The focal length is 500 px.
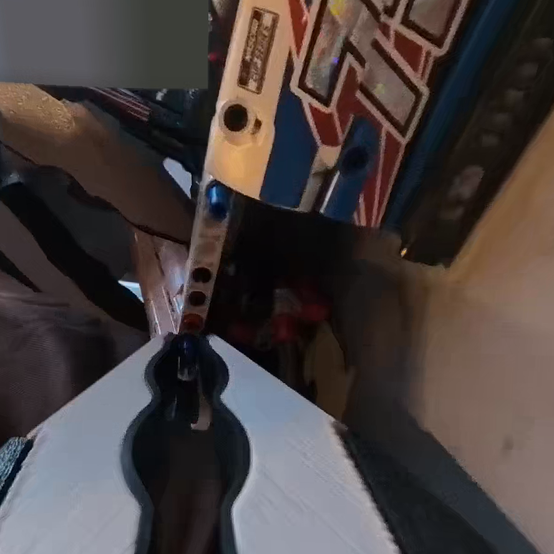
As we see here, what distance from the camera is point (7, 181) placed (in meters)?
0.217

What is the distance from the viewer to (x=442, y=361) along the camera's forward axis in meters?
0.105

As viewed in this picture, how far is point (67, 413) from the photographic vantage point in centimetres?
9.2

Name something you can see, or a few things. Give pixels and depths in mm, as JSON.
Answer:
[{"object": "dark pin", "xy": [184, 364], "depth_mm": 136}]

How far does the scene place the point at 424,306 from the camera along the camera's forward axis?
115mm

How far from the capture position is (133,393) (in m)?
0.100

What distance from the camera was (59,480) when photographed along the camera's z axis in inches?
2.93

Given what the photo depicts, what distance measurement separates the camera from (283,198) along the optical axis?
0.111 meters

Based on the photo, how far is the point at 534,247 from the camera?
9.2 cm
